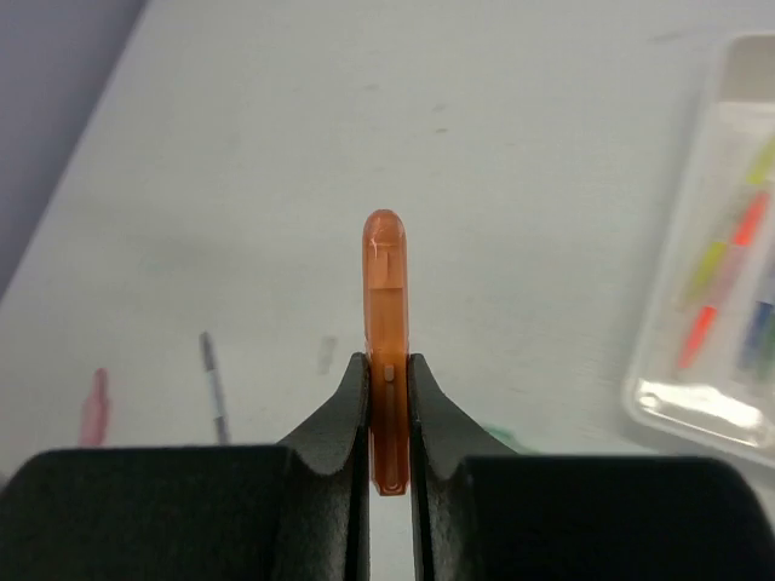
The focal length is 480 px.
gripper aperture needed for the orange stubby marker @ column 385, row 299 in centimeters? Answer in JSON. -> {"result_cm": 1.1}
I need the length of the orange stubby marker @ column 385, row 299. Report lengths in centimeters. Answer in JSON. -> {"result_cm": 7.8}
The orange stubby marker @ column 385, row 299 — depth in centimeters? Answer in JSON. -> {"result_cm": 13.1}
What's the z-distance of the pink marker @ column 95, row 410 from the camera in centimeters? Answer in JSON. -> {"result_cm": 51.2}
